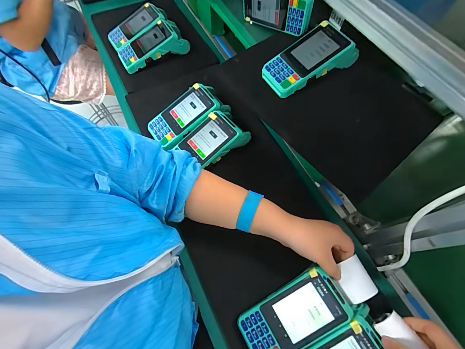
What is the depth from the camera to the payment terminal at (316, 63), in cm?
38.9
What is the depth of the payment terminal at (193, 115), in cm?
46.3
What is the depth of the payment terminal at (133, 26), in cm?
57.8
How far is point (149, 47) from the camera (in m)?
0.53
